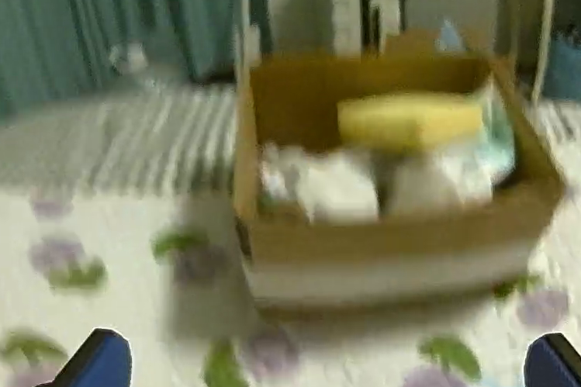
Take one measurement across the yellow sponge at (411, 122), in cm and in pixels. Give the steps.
Real span ≈ 11.2 cm
Edge pixels: (338, 122), (482, 122)
Span in the image = 482 - 338 = 144 px
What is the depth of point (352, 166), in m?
0.347
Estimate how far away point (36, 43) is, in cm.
155.8
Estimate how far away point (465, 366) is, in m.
0.319
